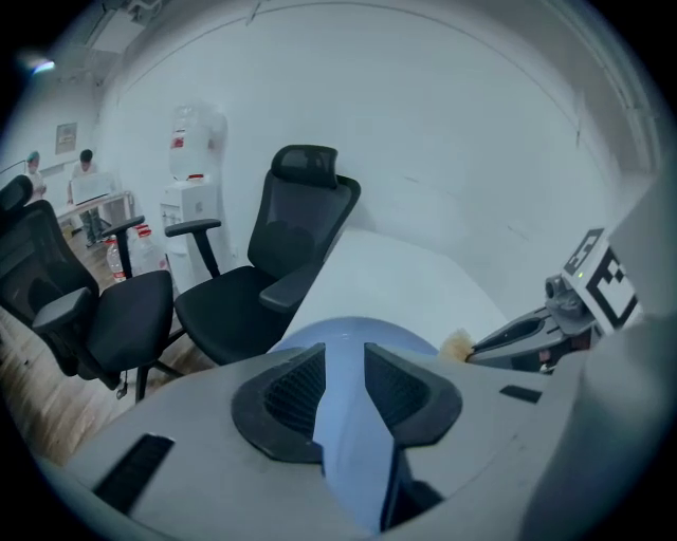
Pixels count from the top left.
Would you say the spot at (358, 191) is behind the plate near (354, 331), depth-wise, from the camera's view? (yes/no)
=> Yes.
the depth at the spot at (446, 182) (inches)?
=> Its depth is about 26.7 inches.
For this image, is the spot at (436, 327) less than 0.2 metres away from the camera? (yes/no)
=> No.
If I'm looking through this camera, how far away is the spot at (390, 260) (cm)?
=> Roughly 51.9 centimetres from the viewpoint.
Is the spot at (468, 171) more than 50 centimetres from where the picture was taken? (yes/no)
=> Yes.
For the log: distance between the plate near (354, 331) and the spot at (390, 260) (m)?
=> Around 0.355 metres, point to point.
